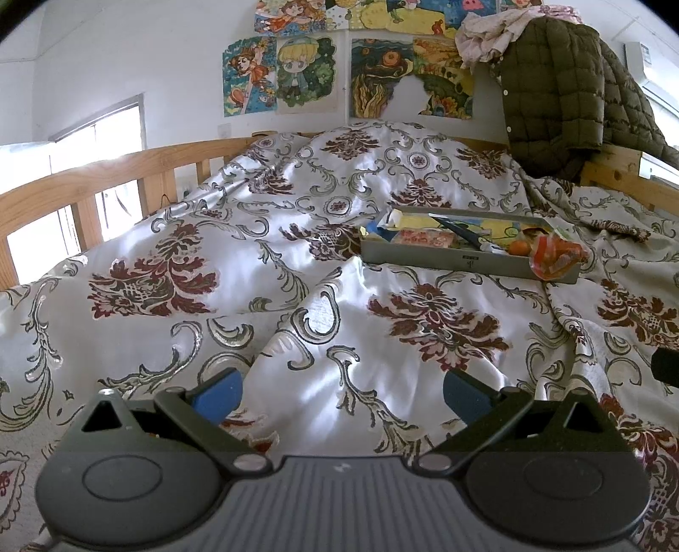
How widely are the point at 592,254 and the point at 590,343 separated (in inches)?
10.80

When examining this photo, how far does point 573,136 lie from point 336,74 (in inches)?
36.70

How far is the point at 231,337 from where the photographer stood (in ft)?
0.812

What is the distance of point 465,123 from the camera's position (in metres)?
1.126

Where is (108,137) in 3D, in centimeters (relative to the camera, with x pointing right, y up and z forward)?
(-129.3, 86.2, 120.2)

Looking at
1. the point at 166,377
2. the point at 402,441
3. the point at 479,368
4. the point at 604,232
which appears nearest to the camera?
the point at 402,441

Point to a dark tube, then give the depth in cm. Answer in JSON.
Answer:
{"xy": [456, 229], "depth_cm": 49.1}

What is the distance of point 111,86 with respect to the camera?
1.052 m

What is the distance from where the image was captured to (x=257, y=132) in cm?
114.4

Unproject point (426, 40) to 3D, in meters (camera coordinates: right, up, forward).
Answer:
(0.342, 1.055, 0.959)

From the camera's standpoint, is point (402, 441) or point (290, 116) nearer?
point (402, 441)

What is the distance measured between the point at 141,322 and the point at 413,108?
4.196 feet

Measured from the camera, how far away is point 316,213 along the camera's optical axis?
2.129 ft

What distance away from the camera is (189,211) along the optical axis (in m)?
0.462

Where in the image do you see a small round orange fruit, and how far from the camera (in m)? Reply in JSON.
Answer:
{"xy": [519, 247], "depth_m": 0.427}

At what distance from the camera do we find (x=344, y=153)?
2.604ft

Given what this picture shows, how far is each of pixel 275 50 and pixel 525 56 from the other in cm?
98.8

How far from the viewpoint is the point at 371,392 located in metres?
0.222

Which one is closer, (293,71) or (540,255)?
(540,255)
